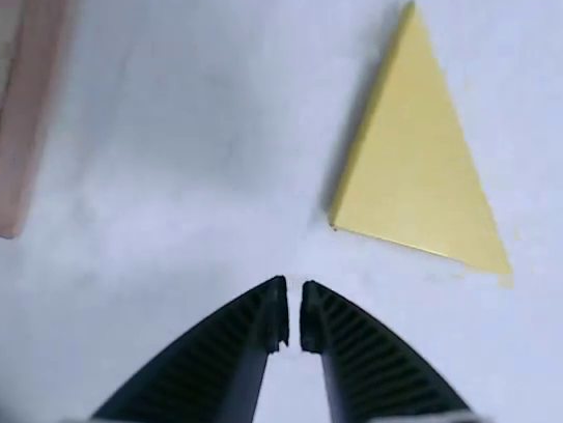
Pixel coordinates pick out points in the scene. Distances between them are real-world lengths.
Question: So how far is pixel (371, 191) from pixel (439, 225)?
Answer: 2.8 cm.

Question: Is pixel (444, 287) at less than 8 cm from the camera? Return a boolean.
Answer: False

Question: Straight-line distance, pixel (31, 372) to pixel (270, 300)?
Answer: 11.9 cm.

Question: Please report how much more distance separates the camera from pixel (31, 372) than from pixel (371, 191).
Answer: 2.8 cm.

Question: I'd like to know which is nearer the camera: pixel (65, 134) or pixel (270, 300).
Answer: Pixel (270, 300).

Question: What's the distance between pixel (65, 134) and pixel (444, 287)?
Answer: 14.0 cm.

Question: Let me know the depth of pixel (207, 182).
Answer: 15.7 cm.

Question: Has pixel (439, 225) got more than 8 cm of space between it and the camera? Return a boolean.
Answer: True

